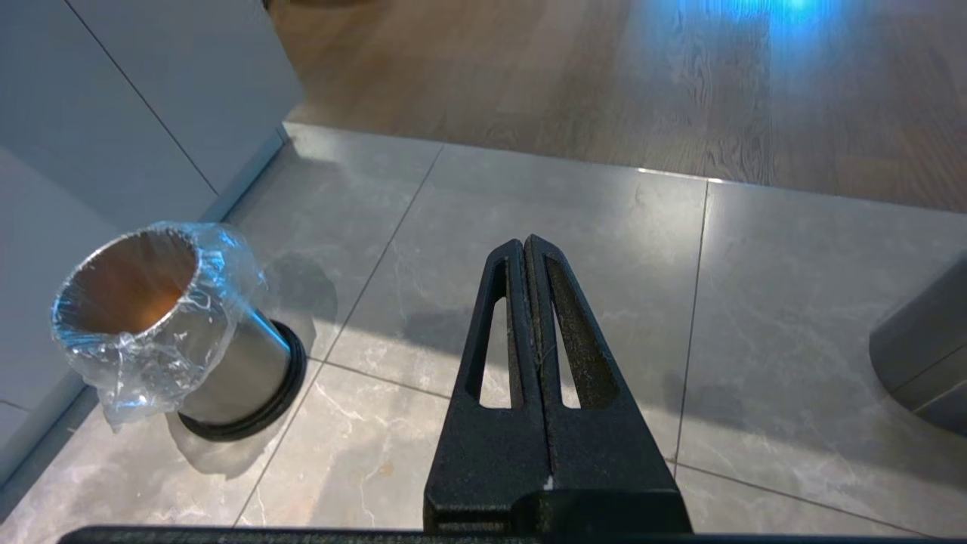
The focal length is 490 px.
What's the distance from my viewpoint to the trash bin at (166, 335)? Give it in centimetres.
58.1 cm
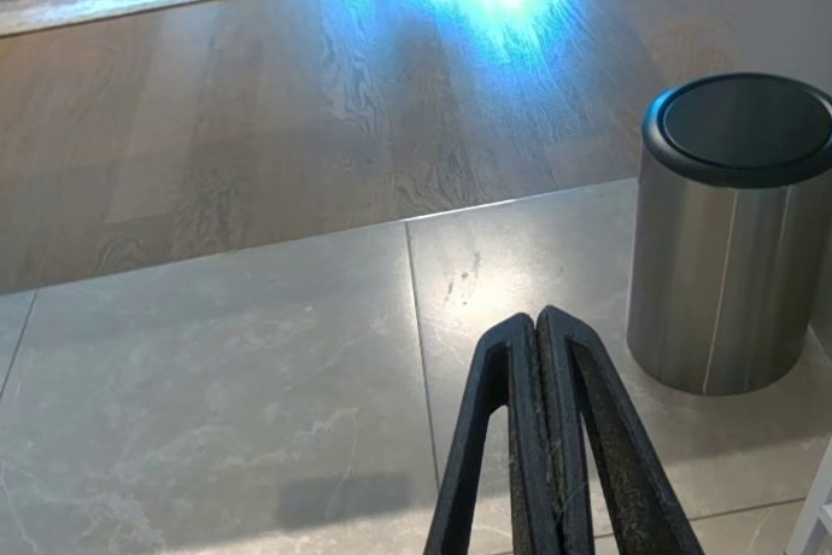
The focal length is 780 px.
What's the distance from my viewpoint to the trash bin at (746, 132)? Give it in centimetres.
77.4 cm
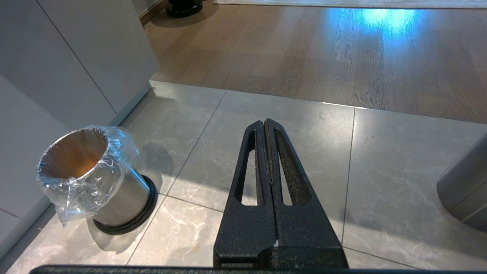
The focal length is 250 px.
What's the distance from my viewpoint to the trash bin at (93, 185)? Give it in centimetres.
60.8 cm
